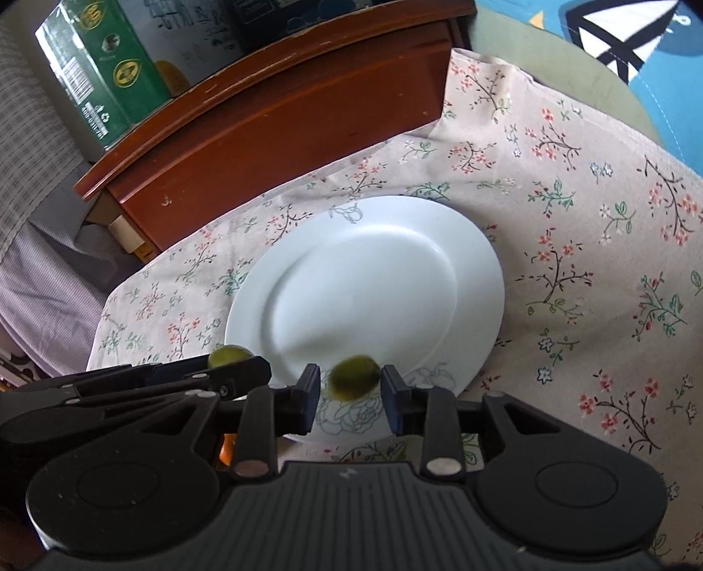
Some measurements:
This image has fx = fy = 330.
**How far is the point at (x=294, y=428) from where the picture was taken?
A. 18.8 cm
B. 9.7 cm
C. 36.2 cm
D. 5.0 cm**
B

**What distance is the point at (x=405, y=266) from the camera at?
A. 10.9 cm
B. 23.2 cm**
B

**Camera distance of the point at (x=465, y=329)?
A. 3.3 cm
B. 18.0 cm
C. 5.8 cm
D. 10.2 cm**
B

